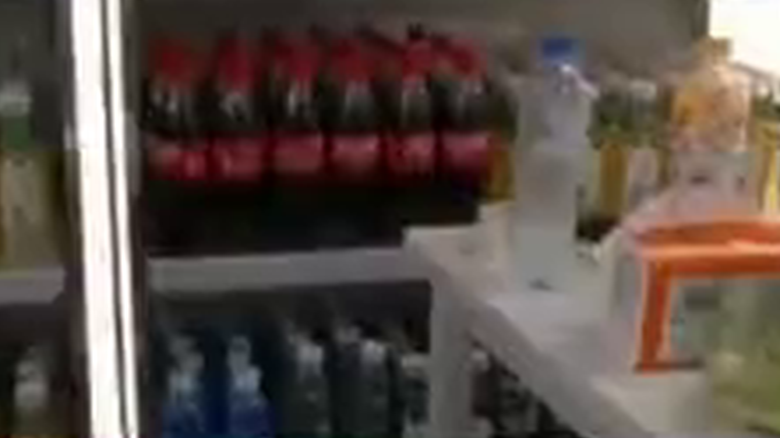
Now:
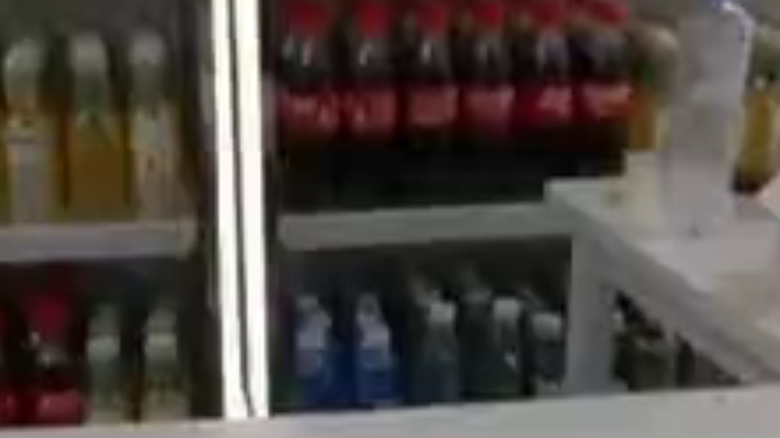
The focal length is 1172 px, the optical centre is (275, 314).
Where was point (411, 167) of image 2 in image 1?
[274, 213]
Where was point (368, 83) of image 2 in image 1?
[235, 130]
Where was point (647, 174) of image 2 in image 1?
[498, 225]
